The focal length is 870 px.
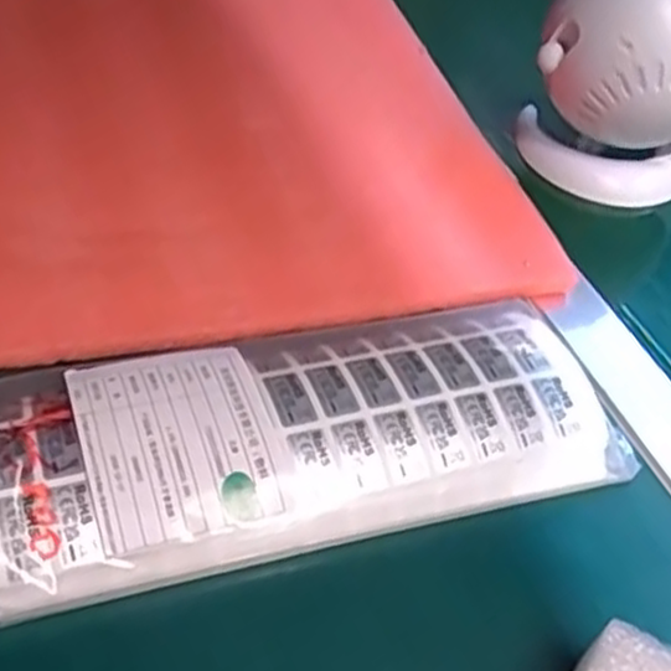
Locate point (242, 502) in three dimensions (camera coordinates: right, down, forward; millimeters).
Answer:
(-36, 65, 337)

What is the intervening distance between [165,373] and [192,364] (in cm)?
1.3

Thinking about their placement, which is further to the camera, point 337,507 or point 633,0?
point 633,0

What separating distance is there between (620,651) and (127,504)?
18.6 cm

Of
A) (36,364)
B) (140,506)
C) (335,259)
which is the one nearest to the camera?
(140,506)

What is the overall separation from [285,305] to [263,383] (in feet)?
0.236

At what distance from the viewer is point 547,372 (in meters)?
0.396

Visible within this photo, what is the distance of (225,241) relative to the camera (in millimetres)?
458

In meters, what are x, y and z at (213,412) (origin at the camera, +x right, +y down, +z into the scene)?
(-0.050, 0.032, 0.357)

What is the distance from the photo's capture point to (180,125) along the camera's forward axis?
55.0 cm

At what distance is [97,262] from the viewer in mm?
437

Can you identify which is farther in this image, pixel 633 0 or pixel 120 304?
pixel 633 0

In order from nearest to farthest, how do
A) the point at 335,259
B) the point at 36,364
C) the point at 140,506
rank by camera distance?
the point at 140,506 → the point at 36,364 → the point at 335,259

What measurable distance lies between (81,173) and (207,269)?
0.328ft

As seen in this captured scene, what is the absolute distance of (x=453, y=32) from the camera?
4.873 feet

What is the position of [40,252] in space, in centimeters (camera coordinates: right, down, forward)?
(-14.8, -4.1, 44.2)

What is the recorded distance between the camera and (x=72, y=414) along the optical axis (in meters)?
0.350

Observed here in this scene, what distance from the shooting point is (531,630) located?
13.32 inches

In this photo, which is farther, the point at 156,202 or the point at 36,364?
the point at 156,202

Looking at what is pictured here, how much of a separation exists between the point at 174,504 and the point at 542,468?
0.159m

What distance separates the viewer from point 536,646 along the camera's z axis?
0.334 m

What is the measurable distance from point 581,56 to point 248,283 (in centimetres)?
23.3

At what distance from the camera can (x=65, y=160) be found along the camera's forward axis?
1.650ft
